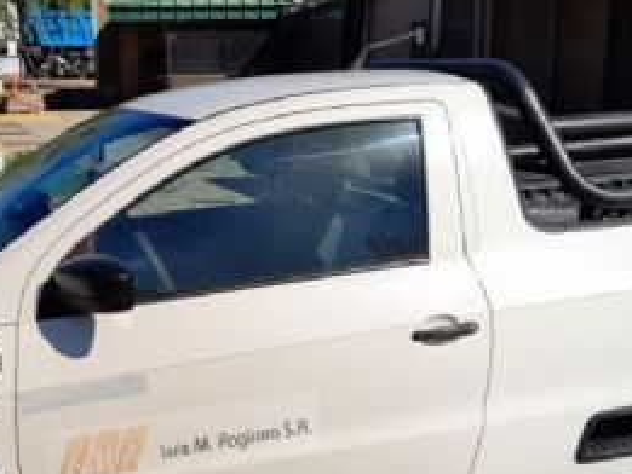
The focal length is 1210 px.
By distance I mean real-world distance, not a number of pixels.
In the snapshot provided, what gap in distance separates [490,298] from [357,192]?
1.71 ft

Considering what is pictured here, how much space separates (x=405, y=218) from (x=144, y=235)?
794 millimetres

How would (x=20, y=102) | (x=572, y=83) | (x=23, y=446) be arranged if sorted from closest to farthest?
(x=23, y=446) → (x=572, y=83) → (x=20, y=102)

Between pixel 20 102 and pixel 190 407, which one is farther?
pixel 20 102

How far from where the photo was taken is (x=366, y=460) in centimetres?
362

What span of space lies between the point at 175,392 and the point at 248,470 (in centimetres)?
33

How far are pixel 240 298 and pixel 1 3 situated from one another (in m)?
36.2

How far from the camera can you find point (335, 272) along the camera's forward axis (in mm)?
3625

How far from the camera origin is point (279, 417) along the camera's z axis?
11.5 ft

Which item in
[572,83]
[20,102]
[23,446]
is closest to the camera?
[23,446]

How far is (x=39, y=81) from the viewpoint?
5066cm

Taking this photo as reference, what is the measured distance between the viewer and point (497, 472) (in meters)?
3.79

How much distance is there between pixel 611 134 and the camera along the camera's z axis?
4657mm

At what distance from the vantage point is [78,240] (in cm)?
348

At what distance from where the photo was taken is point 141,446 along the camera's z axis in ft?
11.2

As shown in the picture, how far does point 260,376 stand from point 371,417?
0.38 meters

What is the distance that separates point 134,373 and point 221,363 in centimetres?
25

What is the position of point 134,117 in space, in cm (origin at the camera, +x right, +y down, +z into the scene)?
(-61, -40, 413)

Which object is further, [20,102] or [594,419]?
[20,102]

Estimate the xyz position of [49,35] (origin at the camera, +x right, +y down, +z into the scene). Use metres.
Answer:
(-11.47, -8.62, 53.04)

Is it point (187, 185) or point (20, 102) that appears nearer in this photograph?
point (187, 185)

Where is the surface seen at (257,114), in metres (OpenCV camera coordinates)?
(-0.18, -0.37, 3.73)

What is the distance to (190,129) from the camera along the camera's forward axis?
3.67 metres
